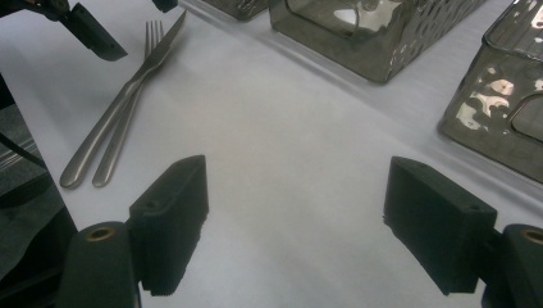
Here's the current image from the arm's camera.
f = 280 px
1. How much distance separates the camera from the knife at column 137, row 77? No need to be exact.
265 millimetres
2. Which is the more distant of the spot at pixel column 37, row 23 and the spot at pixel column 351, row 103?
The spot at pixel column 37, row 23
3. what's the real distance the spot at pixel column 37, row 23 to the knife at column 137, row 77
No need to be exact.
231 millimetres
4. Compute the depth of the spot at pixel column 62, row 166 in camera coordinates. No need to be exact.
228 millimetres
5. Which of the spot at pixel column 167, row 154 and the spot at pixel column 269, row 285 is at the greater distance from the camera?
The spot at pixel column 167, row 154
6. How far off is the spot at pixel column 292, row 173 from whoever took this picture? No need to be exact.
204 millimetres
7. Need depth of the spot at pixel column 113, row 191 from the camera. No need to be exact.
210 millimetres
